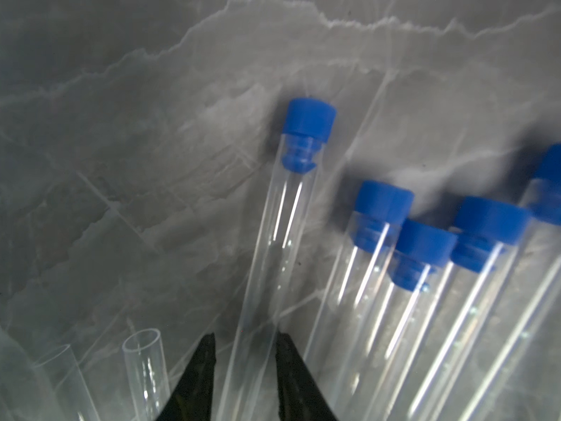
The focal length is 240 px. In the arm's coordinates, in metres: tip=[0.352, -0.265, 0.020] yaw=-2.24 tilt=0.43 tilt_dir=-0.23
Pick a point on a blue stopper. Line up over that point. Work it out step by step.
Blue stopper: pixel (489, 220)
Going straight down, the gripper lands at: (254, 341)
Offset right in the image ≈ 0.073 m
Offset up in the image ≈ 0.050 m
Image right, in the arm's axes = (cos(yaw), sin(yaw)) = (cos(-2.24), sin(-2.24)) = (-0.620, -0.784)
Image up, in the arm's axes = (-sin(yaw), cos(yaw)) = (0.784, -0.620)
Move = offset right × image right + offset up × image up = 0.073 × (-0.620, -0.784) + 0.050 × (0.784, -0.620) = (-0.006, -0.088) m
New position = tip + move = (0.352, -0.265) + (-0.006, -0.088) = (0.346, -0.353) m
Length of the move = √((-0.006)² + (-0.088)²) = 0.088 m
Lined up to begin with (within 0.02 m)? 0.088 ≥ 0.02, so no
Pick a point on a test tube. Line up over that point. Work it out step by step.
Test tube: pixel (404, 300)
Going straight down, the gripper lands at: (254, 341)
Offset right in the image ≈ 0.056 m
Offset up in the image ≈ 0.021 m
Image right, in the arm's axes = (cos(yaw), sin(yaw)) = (cos(-2.24), sin(-2.24)) = (-0.620, -0.784)
Image up, in the arm's axes = (-sin(yaw), cos(yaw)) = (0.784, -0.620)
Move = offset right × image right + offset up × image up = 0.056 × (-0.620, -0.784) + 0.021 × (0.784, -0.620) = (-0.018, -0.057) m
New position = tip + move = (0.352, -0.265) + (-0.018, -0.057) = (0.334, -0.322) m
Length of the move = √((-0.018)² + (-0.057)²) = 0.060 m
Lined up to begin with (within 0.02 m)? 0.060 ≥ 0.02, so no
